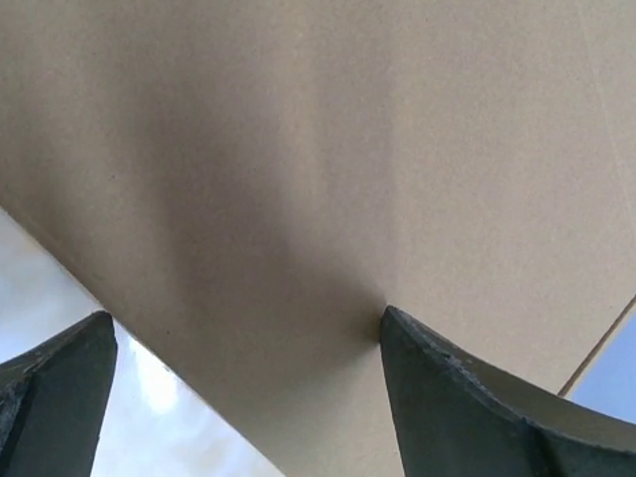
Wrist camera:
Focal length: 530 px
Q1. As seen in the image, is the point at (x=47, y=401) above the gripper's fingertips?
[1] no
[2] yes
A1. 1

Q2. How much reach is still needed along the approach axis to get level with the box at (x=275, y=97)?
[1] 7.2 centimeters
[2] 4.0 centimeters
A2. 2

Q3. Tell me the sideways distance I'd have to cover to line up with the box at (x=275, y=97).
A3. Right: 0.8 centimeters.

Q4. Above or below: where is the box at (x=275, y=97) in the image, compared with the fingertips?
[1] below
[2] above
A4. 2

